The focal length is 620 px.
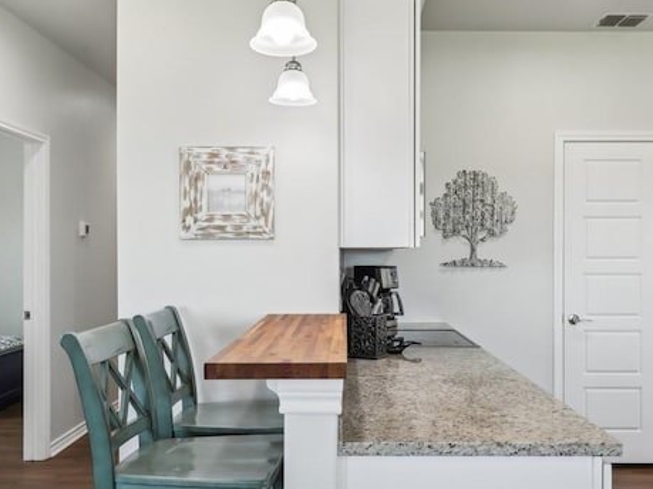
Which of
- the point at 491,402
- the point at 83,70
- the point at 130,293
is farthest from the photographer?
the point at 83,70

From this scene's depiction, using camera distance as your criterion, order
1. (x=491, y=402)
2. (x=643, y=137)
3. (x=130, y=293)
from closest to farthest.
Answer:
(x=491, y=402) < (x=130, y=293) < (x=643, y=137)

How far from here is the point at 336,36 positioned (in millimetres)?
2588

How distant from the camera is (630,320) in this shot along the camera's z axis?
3.78m

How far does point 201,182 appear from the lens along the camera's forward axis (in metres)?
2.57

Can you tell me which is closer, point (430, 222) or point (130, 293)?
point (130, 293)

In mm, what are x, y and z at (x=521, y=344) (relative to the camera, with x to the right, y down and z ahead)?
(1197, 616, 3783)

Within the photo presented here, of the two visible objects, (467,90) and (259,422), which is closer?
(259,422)

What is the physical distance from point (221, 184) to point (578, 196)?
2.34m

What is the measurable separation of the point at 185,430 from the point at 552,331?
2.53 meters

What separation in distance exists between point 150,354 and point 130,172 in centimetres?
91

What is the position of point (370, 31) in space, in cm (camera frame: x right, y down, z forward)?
(19, -90, 263)

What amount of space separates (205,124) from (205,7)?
0.48 m

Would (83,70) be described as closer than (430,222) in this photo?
No

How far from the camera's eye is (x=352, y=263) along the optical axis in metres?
3.63

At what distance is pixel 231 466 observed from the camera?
164 cm

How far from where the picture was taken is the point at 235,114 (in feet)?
8.47

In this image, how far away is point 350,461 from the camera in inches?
57.1

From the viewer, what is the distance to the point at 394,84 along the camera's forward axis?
263 cm

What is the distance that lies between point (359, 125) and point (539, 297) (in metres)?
1.85

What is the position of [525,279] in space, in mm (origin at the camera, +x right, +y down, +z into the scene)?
(1224, 214, 3788)

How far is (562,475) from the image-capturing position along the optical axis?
1.44 meters

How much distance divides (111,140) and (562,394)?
13.1ft
